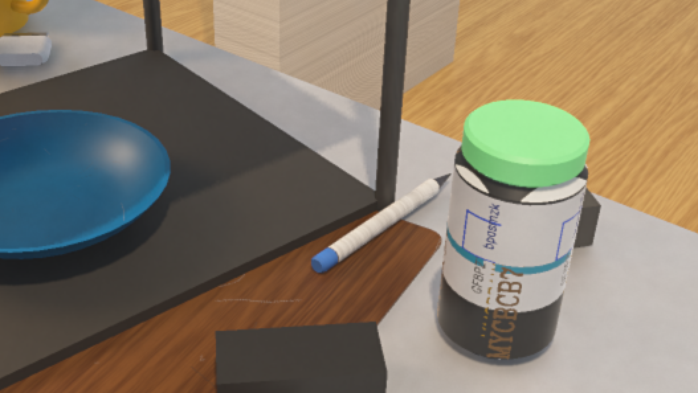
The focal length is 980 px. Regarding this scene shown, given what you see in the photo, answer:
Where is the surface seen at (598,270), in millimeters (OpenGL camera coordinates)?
(143, -43, -561)

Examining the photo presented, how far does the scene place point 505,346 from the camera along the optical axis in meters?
0.484

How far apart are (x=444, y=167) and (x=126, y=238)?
214 millimetres

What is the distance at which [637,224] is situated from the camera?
1.973 ft

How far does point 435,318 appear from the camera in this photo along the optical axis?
522 millimetres

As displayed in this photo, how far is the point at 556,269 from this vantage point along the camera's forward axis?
18.33 inches

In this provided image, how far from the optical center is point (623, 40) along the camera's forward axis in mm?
2413

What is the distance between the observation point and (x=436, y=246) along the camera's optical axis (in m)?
0.571

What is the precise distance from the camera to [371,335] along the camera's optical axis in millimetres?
473

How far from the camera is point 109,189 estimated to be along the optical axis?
58.7 centimetres

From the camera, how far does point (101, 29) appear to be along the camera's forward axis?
801 millimetres

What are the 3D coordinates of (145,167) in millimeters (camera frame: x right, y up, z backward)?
(-121, 17, -587)

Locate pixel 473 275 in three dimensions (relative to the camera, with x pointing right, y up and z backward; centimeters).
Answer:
(6.0, -3.8, -46.8)
